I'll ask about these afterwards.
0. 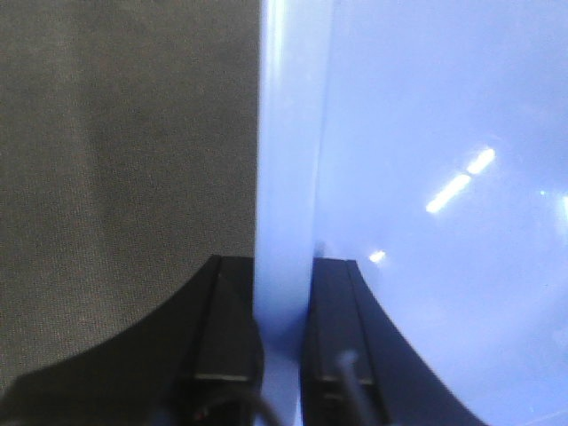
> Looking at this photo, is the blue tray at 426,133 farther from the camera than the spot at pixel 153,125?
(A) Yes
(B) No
B
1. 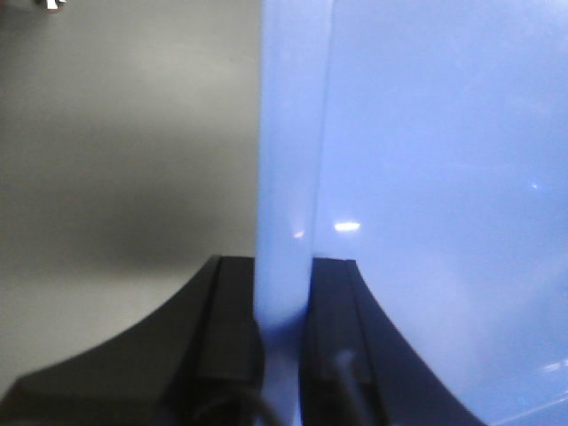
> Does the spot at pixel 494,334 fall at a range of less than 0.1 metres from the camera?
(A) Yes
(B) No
B
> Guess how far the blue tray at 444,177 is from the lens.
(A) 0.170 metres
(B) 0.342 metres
A
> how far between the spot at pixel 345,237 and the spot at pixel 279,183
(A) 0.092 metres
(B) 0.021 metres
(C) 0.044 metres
A
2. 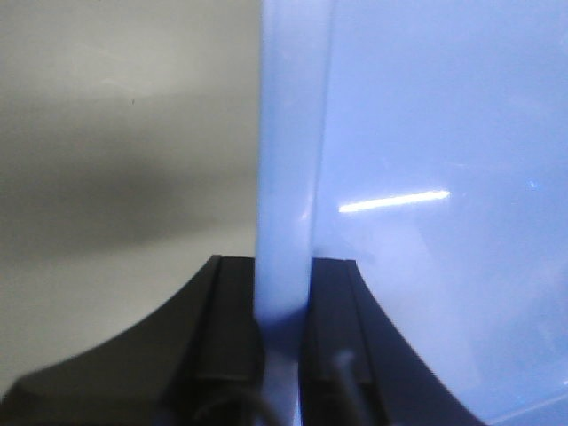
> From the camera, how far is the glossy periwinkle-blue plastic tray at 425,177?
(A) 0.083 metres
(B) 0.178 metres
B
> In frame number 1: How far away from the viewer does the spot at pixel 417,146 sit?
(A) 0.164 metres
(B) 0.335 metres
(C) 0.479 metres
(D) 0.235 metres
A
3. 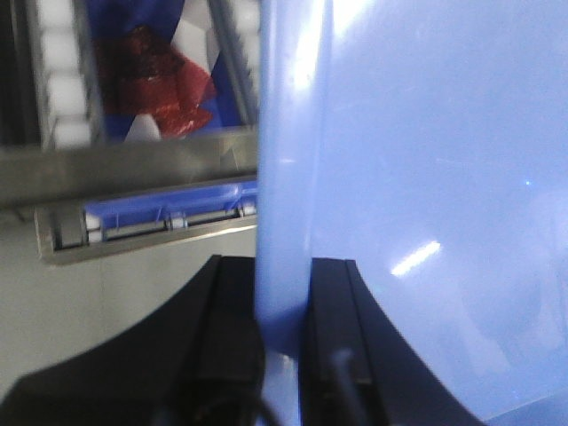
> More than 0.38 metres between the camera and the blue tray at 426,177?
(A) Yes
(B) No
B
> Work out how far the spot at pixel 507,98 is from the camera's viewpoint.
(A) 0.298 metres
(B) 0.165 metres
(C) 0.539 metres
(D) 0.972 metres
B
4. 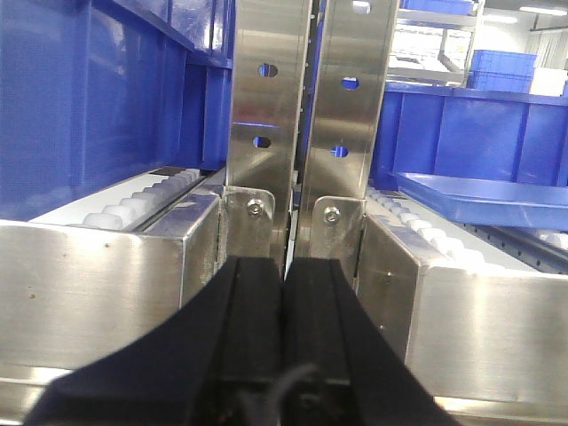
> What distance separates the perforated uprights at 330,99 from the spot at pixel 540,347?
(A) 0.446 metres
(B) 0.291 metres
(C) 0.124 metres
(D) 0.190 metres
D
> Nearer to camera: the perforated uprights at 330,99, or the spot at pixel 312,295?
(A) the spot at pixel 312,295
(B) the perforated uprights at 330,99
A
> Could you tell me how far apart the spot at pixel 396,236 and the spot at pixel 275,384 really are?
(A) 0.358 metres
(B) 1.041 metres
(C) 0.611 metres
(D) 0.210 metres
D
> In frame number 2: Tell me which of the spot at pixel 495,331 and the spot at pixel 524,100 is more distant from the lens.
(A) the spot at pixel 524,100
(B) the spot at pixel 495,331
B
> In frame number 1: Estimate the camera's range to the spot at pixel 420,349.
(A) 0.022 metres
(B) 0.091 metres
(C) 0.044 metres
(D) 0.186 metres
D
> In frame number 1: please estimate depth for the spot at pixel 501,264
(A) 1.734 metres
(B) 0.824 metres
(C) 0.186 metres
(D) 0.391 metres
C
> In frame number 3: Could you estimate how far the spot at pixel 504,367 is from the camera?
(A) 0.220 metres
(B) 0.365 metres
A
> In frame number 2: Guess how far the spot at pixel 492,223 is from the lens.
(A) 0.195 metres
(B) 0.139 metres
A
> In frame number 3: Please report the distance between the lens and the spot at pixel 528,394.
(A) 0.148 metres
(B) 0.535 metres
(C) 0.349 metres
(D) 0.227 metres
D
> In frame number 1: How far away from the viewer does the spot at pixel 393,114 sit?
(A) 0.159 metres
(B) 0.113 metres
A
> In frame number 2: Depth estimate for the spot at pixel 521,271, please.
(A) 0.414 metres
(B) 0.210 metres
B
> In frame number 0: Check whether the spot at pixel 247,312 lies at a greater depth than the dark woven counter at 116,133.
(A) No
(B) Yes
A
